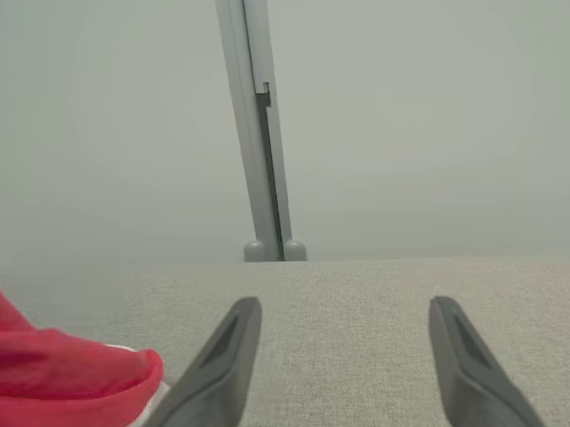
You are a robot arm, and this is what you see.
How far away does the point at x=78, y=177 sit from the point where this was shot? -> about 77 cm
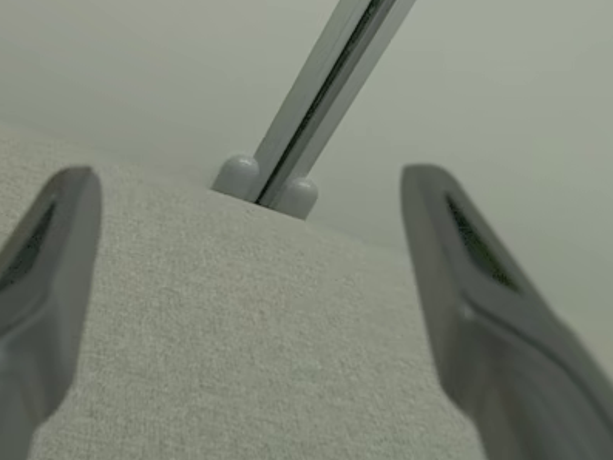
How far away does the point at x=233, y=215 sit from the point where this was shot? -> about 47 cm
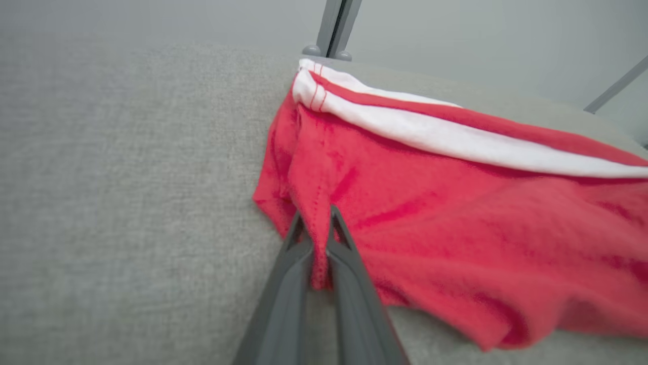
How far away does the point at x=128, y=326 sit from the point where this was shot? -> about 7 cm
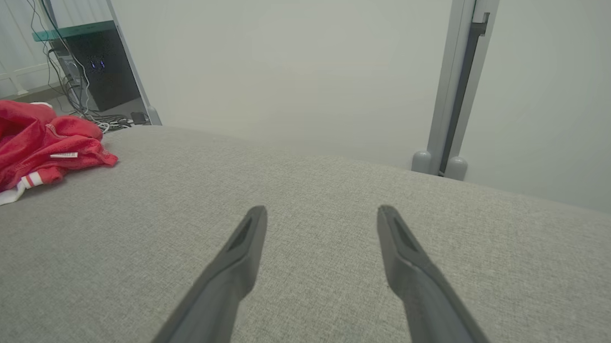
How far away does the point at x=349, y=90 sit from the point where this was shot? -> about 62 cm
